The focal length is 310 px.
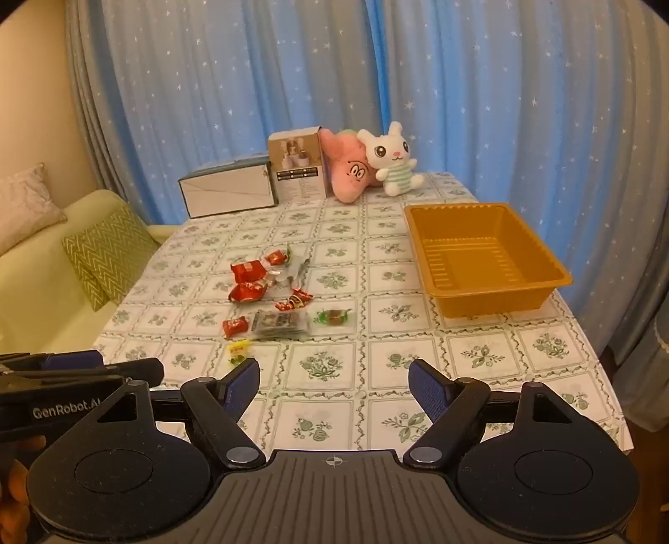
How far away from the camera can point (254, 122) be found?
1.00 m

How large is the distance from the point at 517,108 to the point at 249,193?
842 mm

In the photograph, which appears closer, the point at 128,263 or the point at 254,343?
the point at 254,343

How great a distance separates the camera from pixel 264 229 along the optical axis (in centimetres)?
69.4

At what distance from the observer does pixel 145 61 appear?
910 mm

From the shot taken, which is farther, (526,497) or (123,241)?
(123,241)

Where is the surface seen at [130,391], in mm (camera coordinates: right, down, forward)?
(-59, 29, 74)

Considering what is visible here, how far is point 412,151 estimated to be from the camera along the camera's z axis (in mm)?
872

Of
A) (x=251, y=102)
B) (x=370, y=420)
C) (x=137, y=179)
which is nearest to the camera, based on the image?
(x=370, y=420)

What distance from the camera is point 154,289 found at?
0.56m

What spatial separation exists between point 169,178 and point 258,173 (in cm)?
81.8

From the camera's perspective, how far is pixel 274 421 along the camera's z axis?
0.32 metres

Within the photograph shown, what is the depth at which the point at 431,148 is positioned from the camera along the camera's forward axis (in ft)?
2.82

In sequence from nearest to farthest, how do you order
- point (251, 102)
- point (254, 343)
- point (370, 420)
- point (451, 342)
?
1. point (370, 420)
2. point (451, 342)
3. point (254, 343)
4. point (251, 102)

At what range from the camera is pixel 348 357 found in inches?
14.86

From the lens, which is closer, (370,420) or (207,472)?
(207,472)

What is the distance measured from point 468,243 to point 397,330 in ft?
0.86

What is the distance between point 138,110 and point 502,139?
59.13 inches

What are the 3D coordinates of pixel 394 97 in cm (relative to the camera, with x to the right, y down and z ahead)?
(17.8, -56.1, 77.9)

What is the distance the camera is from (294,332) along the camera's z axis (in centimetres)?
41.0

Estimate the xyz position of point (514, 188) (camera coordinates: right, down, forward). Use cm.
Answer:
(60.4, -33.6, 88.2)

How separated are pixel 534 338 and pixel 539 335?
0.034 ft

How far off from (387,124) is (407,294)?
0.64 m
